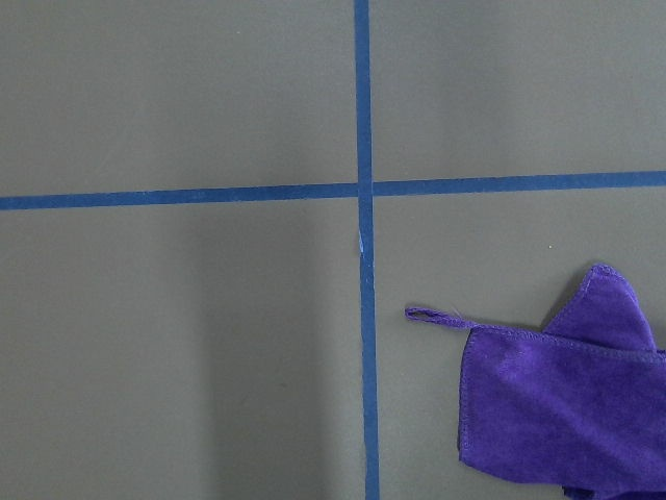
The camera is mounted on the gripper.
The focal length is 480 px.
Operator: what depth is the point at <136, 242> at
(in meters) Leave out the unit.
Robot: 0.356
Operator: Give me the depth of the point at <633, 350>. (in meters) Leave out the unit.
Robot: 0.320
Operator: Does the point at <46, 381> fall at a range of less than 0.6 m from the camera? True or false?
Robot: True.
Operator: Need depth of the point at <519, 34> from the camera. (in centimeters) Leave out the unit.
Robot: 32.7
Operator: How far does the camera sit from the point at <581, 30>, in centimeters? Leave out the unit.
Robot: 32.4
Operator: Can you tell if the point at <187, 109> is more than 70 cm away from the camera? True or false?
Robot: False.
